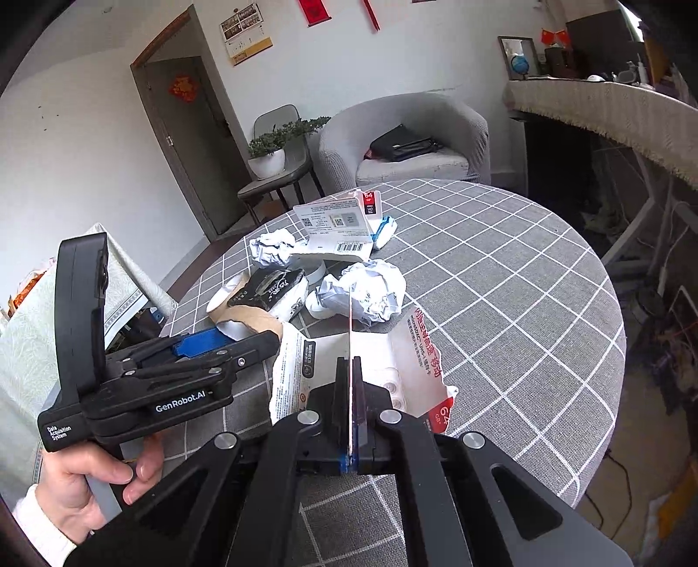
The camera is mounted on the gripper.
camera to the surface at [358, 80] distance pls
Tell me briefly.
The z-distance from the camera to the surface at [358, 80] is 47.1 inches.
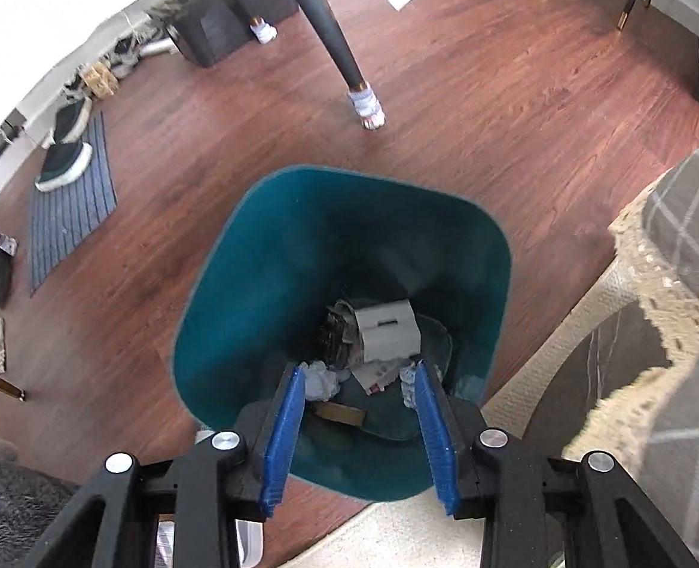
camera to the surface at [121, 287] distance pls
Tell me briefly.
The z-distance from the camera to the surface at [121, 287] is 25.9 inches.
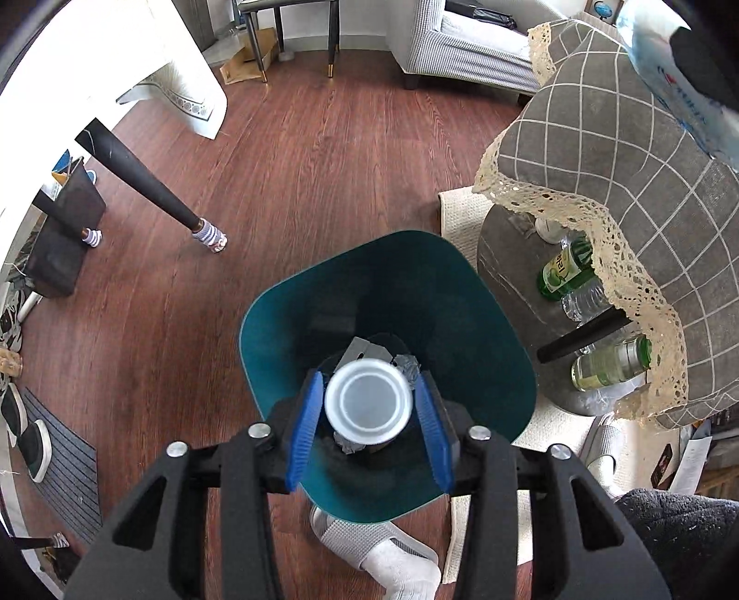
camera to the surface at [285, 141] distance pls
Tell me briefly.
The z-distance from the camera to the surface at [285, 141] is 28.2 inches.
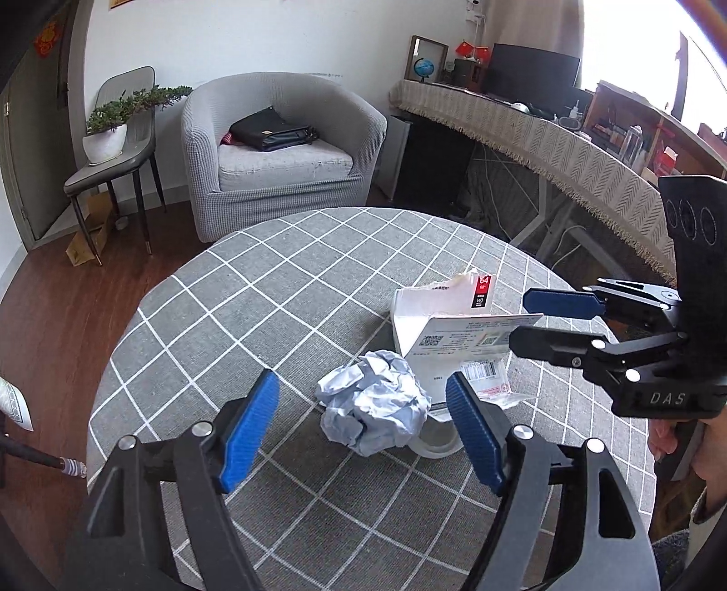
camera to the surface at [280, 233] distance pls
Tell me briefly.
The z-distance from the camera to the surface at [280, 233] is 9.7 inches.
